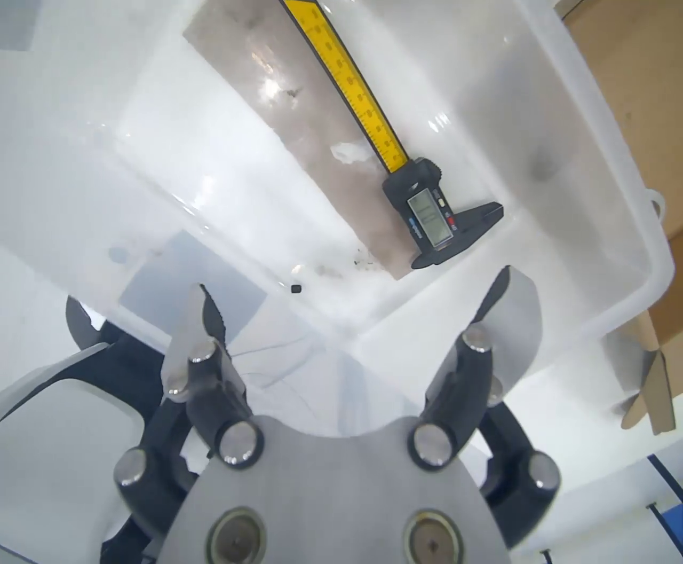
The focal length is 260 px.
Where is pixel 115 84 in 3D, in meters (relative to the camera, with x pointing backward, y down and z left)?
(-0.149, -0.120, 0.145)

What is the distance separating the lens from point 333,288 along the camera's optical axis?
0.719 feet

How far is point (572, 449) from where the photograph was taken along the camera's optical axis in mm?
341

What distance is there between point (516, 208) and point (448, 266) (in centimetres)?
6.3

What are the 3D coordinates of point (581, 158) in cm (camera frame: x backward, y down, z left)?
(-16.0, -7.6, -16.1)

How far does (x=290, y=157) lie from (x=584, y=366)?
1.161 ft

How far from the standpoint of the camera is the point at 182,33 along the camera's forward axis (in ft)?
0.45

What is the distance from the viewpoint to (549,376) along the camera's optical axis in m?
0.27

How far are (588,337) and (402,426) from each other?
114 millimetres

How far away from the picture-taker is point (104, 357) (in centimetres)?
56.2

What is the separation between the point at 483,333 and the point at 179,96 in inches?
8.24

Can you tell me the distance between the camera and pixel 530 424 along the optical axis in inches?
12.17

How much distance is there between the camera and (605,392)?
0.28 meters

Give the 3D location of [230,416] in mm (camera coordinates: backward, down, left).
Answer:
(-66, 38, 29)

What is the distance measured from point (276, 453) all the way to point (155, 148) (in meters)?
0.20

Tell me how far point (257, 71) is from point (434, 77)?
104 millimetres

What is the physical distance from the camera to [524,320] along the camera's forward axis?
84 mm

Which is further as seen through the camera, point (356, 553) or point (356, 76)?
point (356, 76)

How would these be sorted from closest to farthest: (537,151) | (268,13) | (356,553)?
(356,553)
(268,13)
(537,151)

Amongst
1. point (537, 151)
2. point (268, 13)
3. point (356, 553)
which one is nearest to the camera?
point (356, 553)

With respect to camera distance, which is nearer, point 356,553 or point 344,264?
point 356,553

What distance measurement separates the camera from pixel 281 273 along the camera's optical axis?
0.701ft

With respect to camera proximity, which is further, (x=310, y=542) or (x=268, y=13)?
(x=268, y=13)
